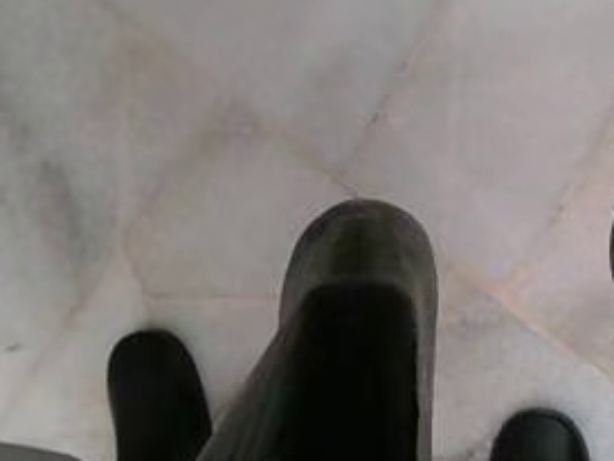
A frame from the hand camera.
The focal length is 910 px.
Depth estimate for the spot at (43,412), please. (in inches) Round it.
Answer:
About 28 inches.
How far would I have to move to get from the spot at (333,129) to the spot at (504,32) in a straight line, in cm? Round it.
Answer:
About 14 centimetres.
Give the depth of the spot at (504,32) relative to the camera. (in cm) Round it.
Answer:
About 63 centimetres.
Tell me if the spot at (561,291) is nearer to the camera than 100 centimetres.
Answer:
Yes.
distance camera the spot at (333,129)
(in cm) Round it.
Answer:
About 66 centimetres.
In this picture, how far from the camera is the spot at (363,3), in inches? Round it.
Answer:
About 26 inches.
